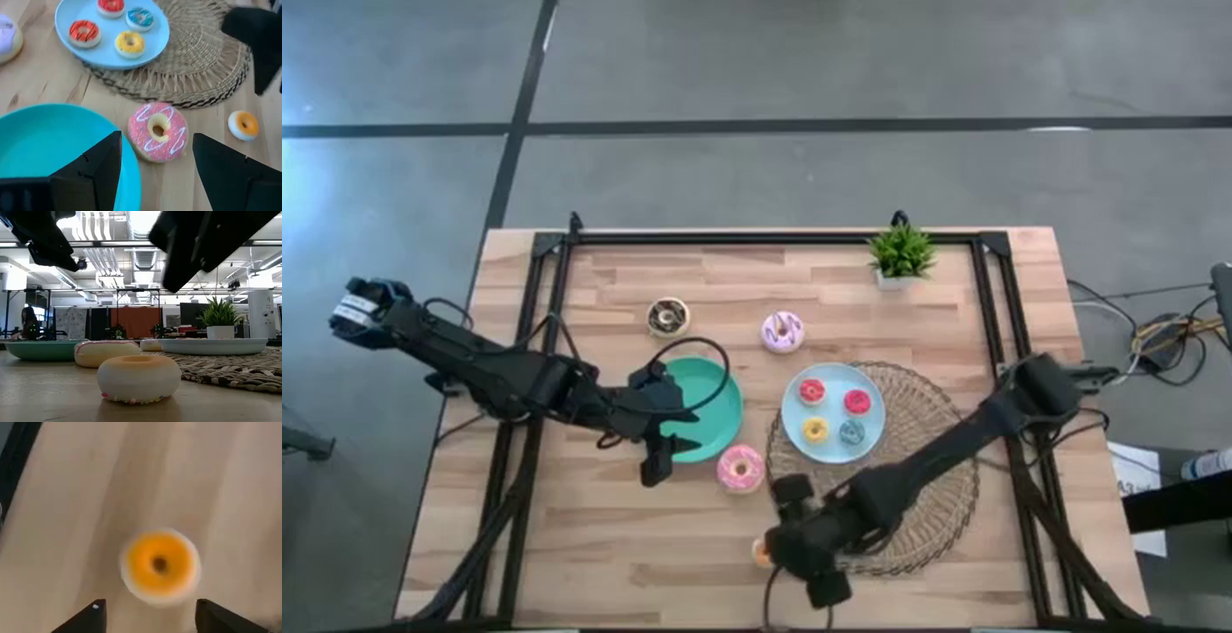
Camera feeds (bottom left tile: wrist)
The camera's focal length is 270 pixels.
### Report the distance the small orange-frosted donut at 159,566 lies ahead of the fingertips along the gripper's heading. In mm, please. Tell me briefly.
I'd say 53 millimeters.

### For the small orange-frosted donut at 159,566, what's the left/right correction for the gripper? In mm, please. Tell me briefly.
Roughly 6 millimeters to the right for the small orange-frosted donut at 159,566.

